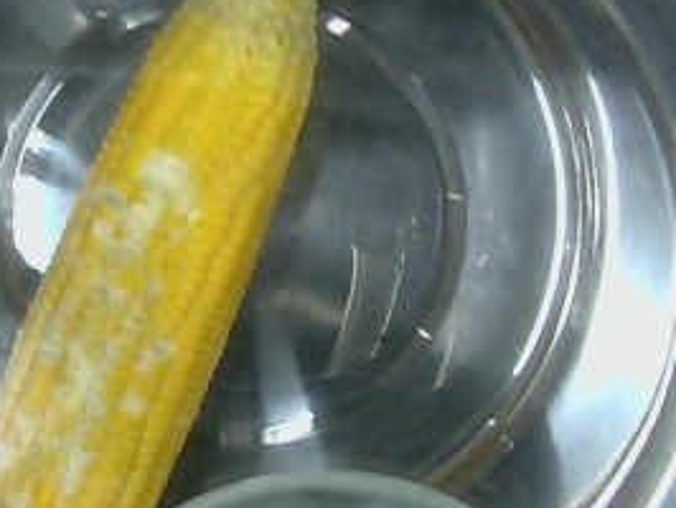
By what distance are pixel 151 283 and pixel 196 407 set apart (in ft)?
0.128

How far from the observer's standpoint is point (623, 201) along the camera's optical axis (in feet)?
0.886

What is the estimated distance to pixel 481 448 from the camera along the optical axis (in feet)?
1.006

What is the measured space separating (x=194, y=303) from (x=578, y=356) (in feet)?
0.306

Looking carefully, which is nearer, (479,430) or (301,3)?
(301,3)

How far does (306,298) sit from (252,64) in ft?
0.239

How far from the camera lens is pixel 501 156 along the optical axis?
0.276m

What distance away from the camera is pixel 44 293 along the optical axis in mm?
283

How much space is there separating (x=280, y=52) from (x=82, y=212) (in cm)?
6.1

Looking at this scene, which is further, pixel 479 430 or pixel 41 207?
pixel 479 430

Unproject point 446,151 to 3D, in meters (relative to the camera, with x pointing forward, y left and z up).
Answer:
(0.281, -0.025, 0.024)

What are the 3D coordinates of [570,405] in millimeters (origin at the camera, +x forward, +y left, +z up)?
(292, -56, -37)

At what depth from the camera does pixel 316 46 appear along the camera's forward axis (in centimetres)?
28.4

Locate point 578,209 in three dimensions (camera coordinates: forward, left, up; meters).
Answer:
(0.278, -0.055, 0.010)

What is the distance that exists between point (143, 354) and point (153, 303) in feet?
0.043

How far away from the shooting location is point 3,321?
0.280m

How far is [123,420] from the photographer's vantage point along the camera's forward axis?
289 millimetres

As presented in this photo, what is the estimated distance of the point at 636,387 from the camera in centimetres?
28.2

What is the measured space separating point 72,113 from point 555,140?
0.360ft

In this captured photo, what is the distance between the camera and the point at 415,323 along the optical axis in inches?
12.31
